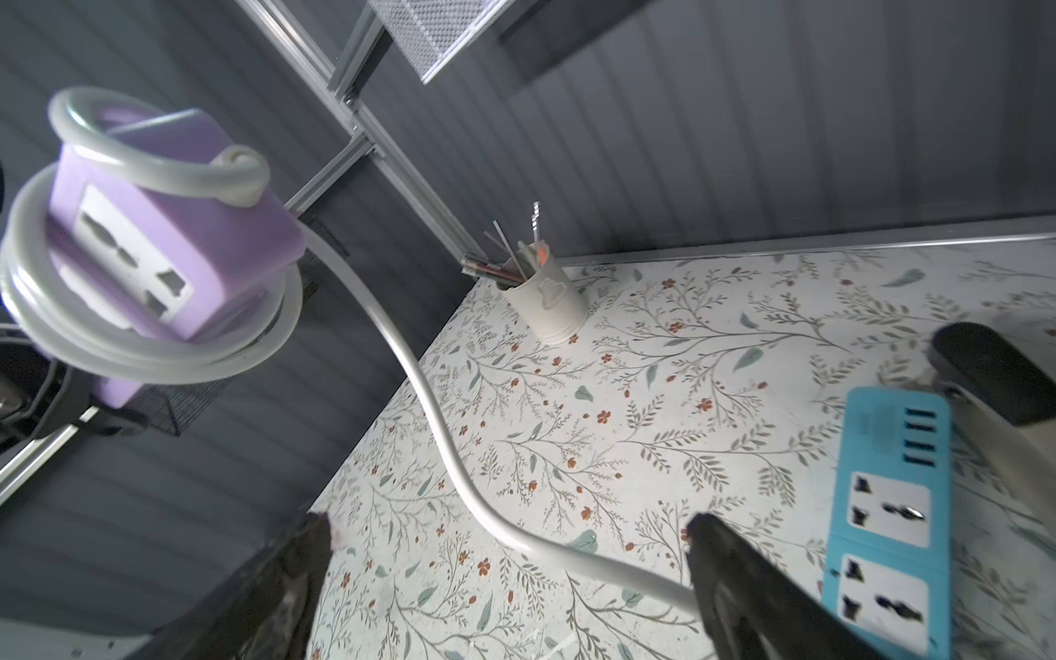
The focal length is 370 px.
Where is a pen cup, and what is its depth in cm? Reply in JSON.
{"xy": [548, 301], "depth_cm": 50.6}
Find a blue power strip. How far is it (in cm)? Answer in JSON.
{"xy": [889, 532], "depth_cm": 21.2}
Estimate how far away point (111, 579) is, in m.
0.602
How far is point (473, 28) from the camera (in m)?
0.326
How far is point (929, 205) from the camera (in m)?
0.339
